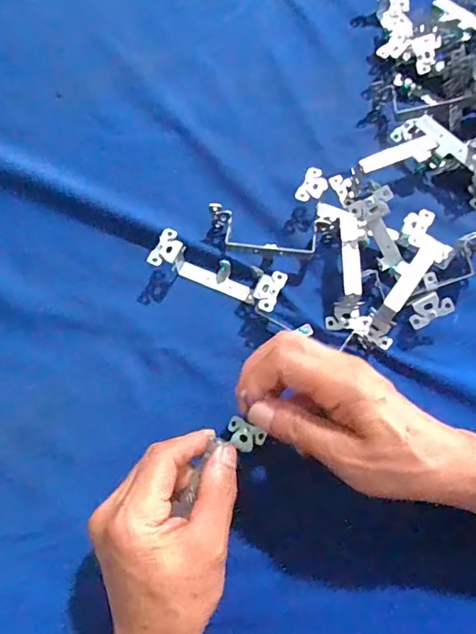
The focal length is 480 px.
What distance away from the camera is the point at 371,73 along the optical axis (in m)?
0.453

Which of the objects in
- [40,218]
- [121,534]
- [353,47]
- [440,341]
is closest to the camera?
[121,534]

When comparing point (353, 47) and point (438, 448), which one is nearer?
point (438, 448)

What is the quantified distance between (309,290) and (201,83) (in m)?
0.238

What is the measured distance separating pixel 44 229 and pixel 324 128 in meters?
0.267

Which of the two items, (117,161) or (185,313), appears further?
(117,161)

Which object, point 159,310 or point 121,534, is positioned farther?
point 159,310

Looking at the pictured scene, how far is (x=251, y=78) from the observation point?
46.6cm

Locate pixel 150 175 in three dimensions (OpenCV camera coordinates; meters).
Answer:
(-0.079, -0.128, 0.431)

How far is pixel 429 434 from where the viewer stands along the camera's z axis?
275 millimetres

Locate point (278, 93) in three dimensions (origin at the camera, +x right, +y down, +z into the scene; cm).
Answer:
(3.9, -21.5, 46.0)

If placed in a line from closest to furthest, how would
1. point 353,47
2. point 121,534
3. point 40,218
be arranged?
point 121,534
point 40,218
point 353,47

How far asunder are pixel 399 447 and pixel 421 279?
14.7cm

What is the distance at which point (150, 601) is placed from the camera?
25.1cm

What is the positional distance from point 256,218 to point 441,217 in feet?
0.510

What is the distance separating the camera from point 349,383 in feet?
0.889

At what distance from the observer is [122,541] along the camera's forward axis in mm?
251

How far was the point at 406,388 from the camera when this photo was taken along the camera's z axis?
0.362 meters

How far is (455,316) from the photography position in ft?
1.238

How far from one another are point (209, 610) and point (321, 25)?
1.689ft

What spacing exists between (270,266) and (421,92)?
22.3 centimetres

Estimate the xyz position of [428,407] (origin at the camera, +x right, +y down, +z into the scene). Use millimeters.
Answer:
(142, 68, 358)

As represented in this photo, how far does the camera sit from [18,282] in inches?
15.62
